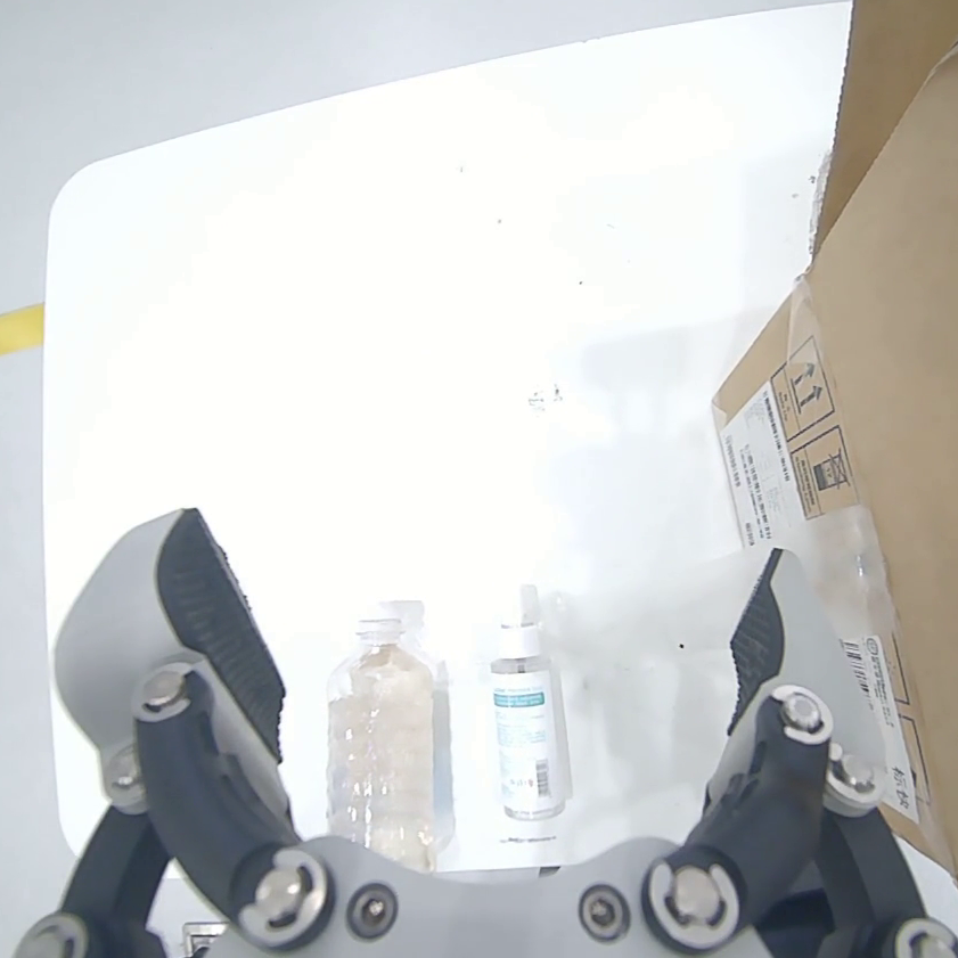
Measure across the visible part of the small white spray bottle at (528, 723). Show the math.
Real size ~ 13.7 cm
Opposite edges: (518, 595), (537, 823)
Size in the image = sqrt((537 - 518)**2 + (823 - 595)**2) = 229 px
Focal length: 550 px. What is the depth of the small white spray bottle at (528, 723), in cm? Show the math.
Depth = focal length * real size / size in the image = 550 * 13.7 / 229 = 32.9 cm
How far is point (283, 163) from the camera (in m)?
0.422
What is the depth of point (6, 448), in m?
1.139
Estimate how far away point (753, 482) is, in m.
0.310
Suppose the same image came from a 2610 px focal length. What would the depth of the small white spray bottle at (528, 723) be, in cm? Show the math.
Depth = focal length * real size / size in the image = 2610 * 13.7 / 229 = 156.1 cm
